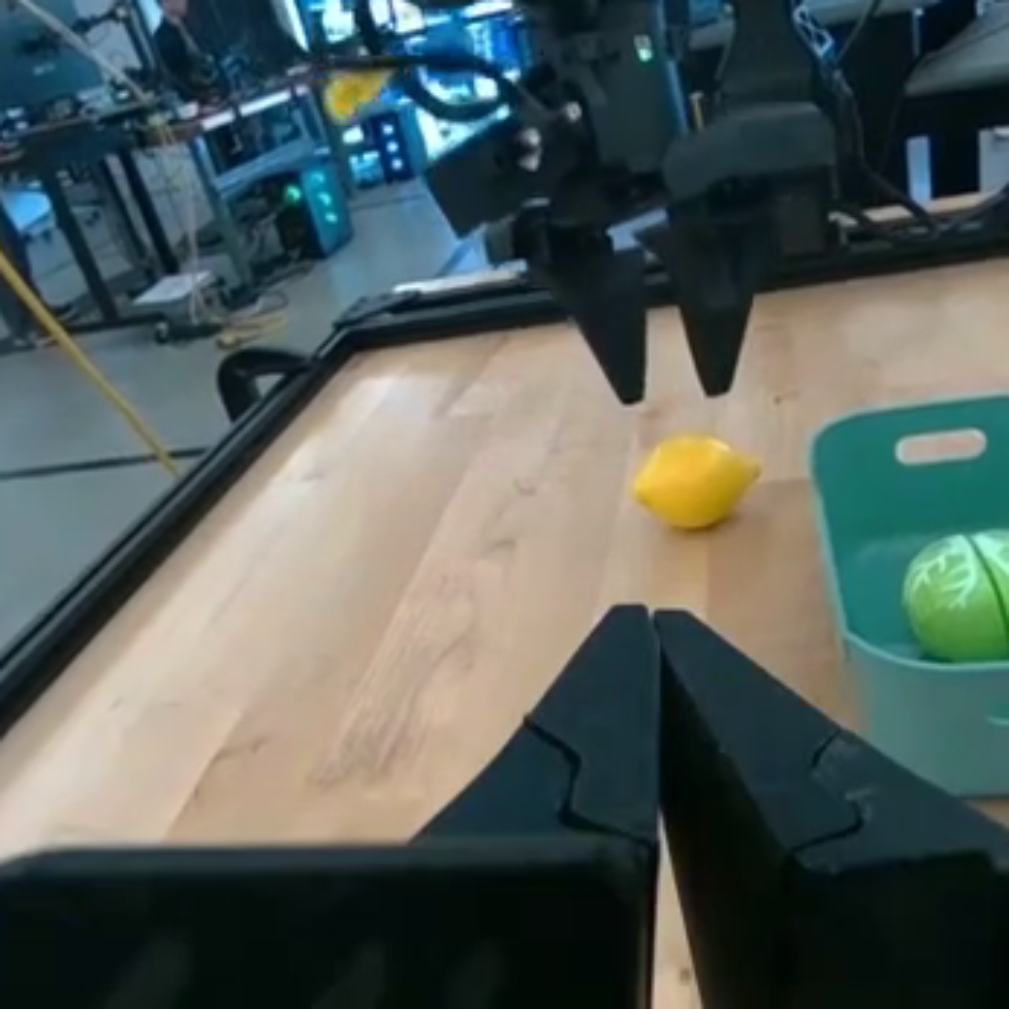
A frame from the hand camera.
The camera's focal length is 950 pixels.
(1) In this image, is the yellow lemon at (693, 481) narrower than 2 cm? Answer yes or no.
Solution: no
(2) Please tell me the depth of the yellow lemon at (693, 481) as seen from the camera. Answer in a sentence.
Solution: The distance from the camera to the yellow lemon at (693, 481) is 41.1 cm.
